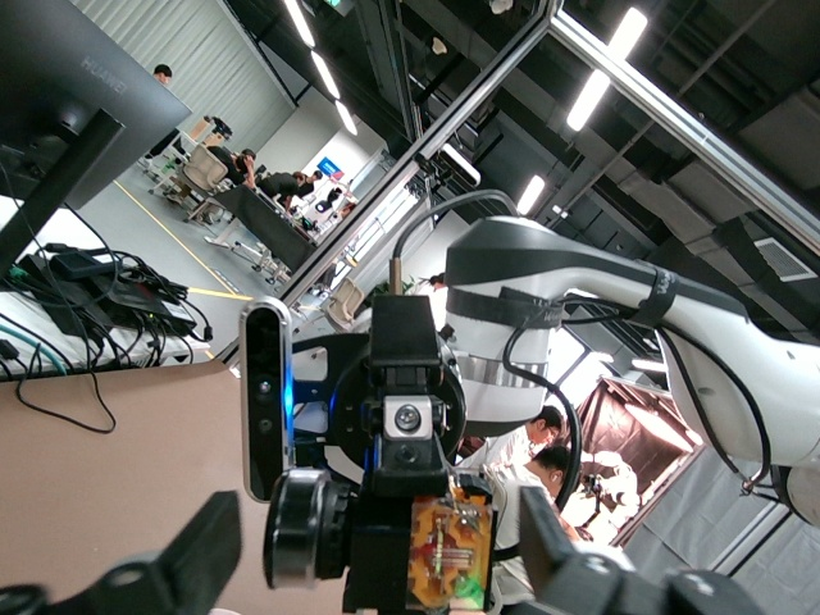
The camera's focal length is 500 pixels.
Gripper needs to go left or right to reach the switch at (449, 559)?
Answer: right
